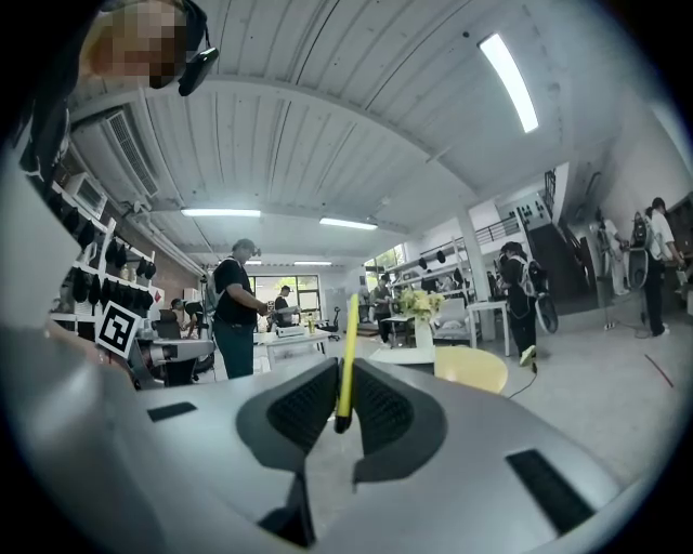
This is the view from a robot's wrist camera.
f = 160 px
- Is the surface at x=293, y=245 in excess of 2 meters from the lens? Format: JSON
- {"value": true}
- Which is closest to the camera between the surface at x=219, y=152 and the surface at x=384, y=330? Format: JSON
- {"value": "surface at x=219, y=152"}
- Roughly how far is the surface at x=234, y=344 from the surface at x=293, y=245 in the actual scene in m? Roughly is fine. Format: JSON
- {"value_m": 3.8}
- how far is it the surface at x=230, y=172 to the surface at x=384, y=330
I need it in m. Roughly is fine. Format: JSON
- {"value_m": 4.3}
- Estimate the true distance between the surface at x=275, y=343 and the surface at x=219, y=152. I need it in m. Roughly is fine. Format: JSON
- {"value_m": 2.4}
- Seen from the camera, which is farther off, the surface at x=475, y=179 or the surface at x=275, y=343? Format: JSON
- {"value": "surface at x=475, y=179"}
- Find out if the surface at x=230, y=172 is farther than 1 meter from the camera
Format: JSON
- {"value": true}
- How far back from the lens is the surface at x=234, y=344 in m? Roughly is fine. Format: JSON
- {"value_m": 1.2}
